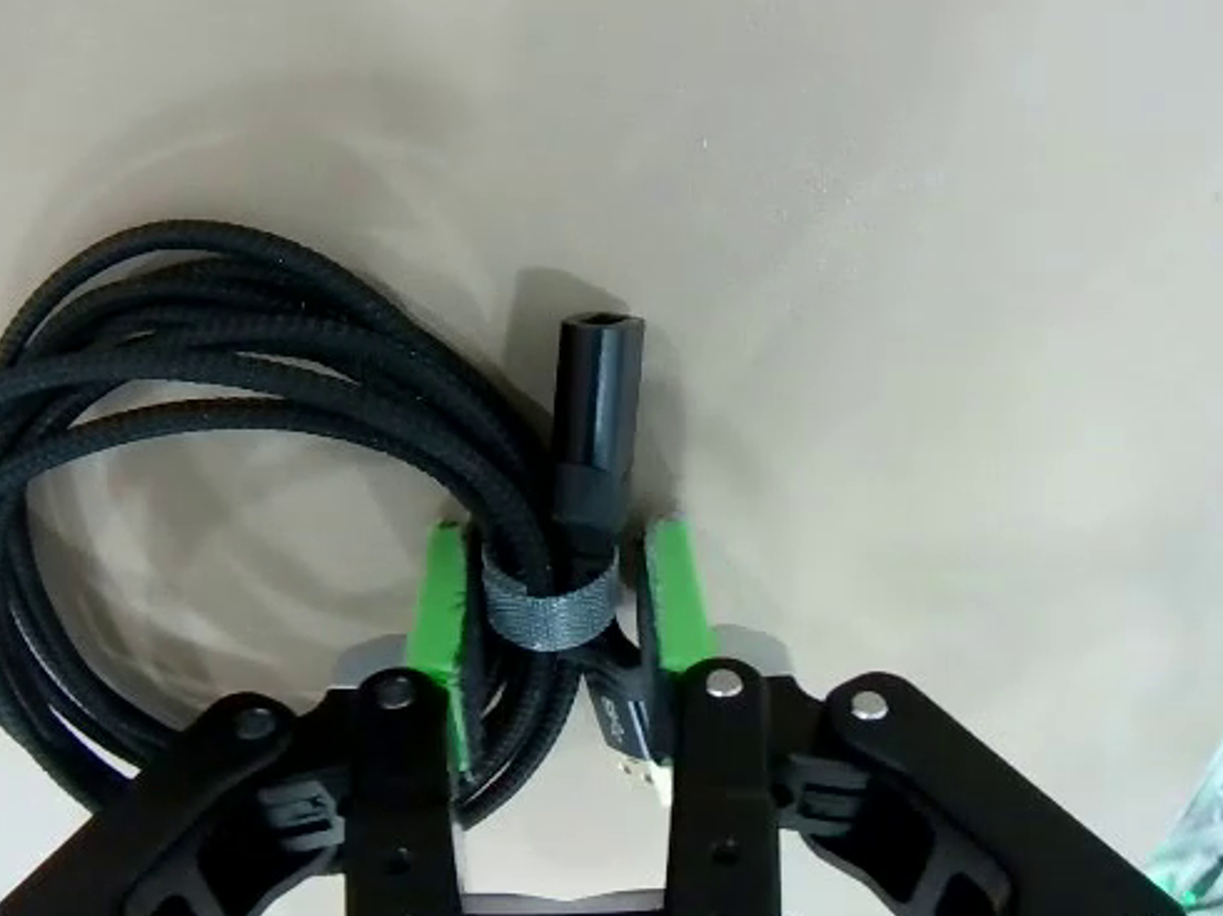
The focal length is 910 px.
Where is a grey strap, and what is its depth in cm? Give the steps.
Position in the image: (562, 620)
Edges: (488, 601), (616, 606)
Apparent size = sqrt((616 - 488)**2 + (606 - 601)**2) = 128 px
True size ~ 2.1 cm
Distance from the camera = focal length * true size / apparent size = 910 * 2.1 / 128 = 14.9 cm
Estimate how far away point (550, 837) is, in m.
0.192
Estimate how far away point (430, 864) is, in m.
0.079
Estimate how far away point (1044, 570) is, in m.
0.175
